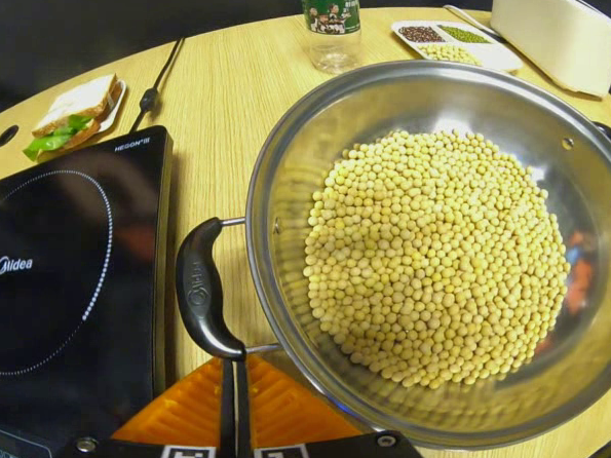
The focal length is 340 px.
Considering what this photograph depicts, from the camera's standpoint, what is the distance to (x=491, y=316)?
0.179m

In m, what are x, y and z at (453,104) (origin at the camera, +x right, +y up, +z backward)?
(0.130, 0.113, -0.238)

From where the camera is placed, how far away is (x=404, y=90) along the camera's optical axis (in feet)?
0.751

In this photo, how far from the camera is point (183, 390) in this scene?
0.103 m

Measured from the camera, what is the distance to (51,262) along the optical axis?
0.172m

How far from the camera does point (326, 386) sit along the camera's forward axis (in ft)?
0.410

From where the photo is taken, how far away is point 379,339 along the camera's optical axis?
0.180 m

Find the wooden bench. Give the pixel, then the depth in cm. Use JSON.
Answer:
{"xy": [229, 96], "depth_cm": 32.6}

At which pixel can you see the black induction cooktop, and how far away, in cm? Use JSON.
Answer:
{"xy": [49, 292], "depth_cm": 16.1}

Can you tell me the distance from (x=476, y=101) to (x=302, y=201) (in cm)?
17.9

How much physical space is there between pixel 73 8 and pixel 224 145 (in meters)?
0.508

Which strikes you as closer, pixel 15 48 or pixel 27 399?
pixel 27 399

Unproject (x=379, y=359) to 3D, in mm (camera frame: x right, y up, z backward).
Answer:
(46, -84, -173)

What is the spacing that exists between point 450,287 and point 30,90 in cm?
84.0

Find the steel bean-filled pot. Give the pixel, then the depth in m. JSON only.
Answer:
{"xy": [453, 250], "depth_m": 0.207}

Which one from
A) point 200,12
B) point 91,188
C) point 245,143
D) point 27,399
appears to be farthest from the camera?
point 200,12

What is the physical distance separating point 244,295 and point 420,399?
0.136 m

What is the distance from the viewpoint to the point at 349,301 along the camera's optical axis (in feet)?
0.636

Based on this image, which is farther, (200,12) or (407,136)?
(200,12)

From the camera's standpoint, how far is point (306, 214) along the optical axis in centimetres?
22.4
